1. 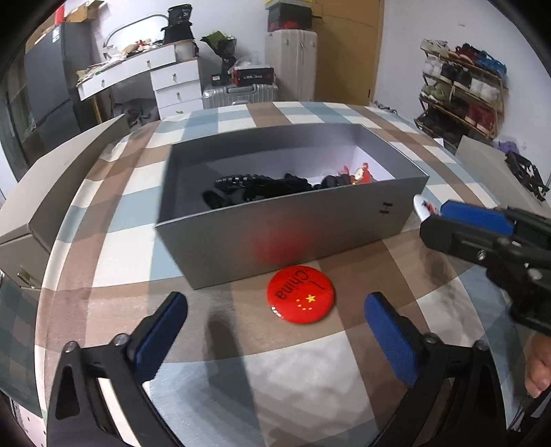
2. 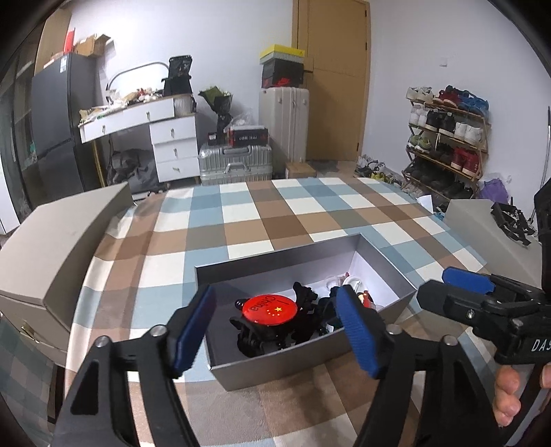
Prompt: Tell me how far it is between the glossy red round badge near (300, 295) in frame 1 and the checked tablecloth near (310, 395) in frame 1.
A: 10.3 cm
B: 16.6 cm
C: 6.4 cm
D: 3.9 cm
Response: C

